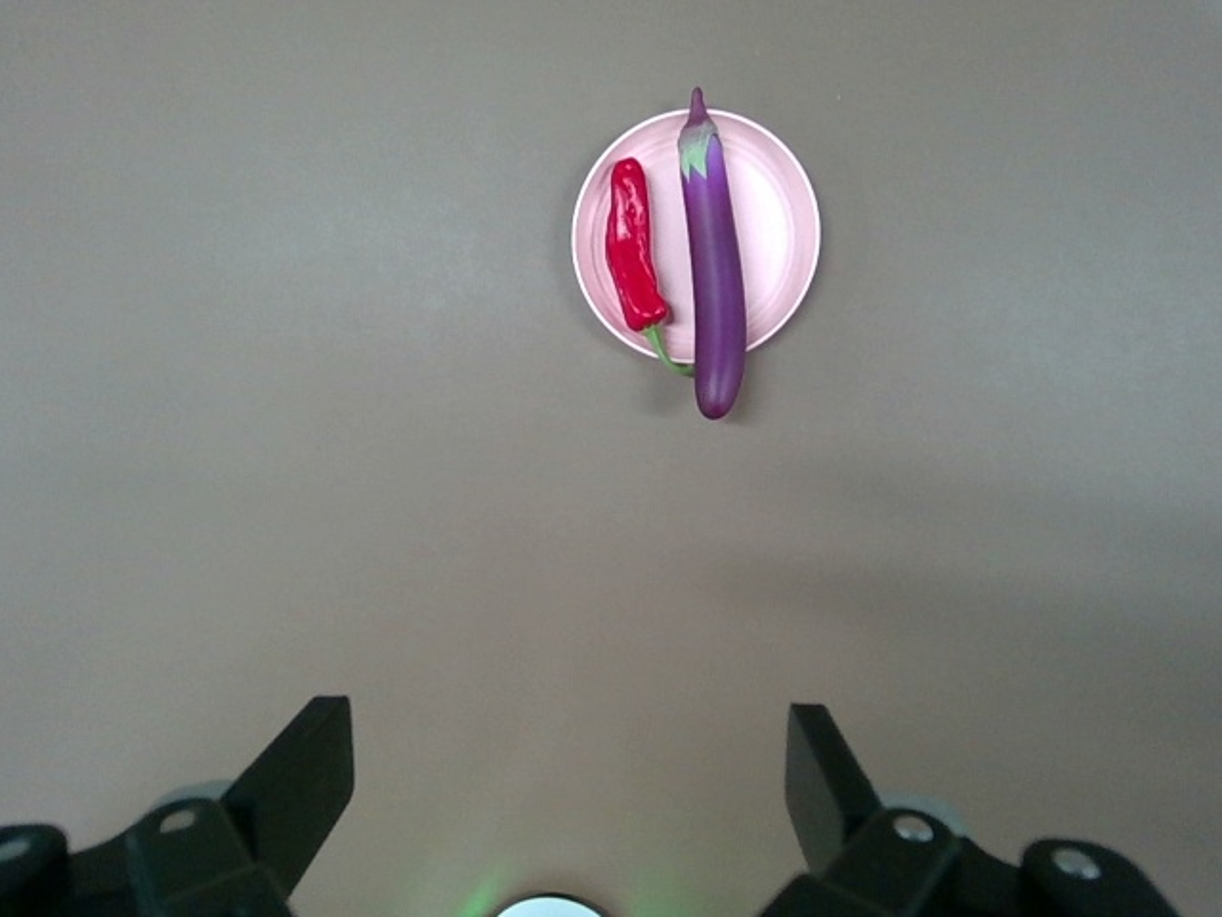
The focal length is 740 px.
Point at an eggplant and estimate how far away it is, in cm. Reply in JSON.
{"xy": [718, 291], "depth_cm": 56.6}
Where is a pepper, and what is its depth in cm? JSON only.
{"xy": [631, 247], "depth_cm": 58.8}
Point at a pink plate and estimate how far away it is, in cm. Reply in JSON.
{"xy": [770, 186], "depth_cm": 60.0}
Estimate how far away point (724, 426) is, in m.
0.642
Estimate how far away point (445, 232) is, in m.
0.633
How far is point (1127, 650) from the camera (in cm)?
64.5
